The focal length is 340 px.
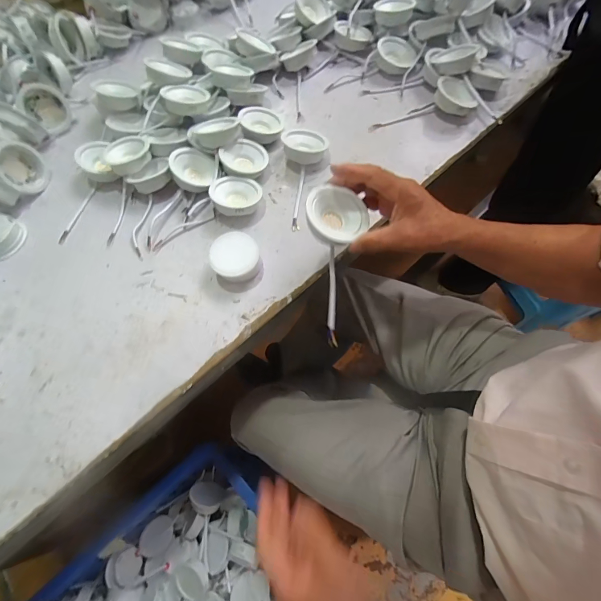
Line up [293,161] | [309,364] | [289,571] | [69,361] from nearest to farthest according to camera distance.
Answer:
[289,571]
[69,361]
[293,161]
[309,364]

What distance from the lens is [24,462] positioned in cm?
37.0

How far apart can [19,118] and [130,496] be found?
712mm

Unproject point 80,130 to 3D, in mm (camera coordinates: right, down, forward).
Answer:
(-382, -296, 586)

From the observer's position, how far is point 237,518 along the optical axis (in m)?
0.688

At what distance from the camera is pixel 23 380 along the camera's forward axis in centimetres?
40.3

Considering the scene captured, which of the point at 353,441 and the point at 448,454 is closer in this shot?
the point at 448,454

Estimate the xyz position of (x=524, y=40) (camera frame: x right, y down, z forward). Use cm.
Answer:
(41.1, -47.7, 61.8)

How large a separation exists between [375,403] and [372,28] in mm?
675

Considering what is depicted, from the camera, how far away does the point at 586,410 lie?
243mm

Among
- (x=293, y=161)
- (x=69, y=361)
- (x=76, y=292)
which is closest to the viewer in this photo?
(x=69, y=361)

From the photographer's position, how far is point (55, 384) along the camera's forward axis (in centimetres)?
40.1

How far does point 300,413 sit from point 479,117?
544mm

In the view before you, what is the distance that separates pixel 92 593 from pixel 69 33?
107.4 cm

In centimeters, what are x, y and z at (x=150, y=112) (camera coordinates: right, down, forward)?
(-23.8, -29.8, 53.3)

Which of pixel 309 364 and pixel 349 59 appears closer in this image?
pixel 349 59

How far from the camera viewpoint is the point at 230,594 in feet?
2.030

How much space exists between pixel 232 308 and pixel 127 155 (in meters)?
0.281

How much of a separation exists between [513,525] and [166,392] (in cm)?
36.2

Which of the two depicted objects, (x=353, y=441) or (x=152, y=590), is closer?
(x=353, y=441)

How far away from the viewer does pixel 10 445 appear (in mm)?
376

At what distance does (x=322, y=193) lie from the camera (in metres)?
0.365

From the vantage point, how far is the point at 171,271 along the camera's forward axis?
1.494ft
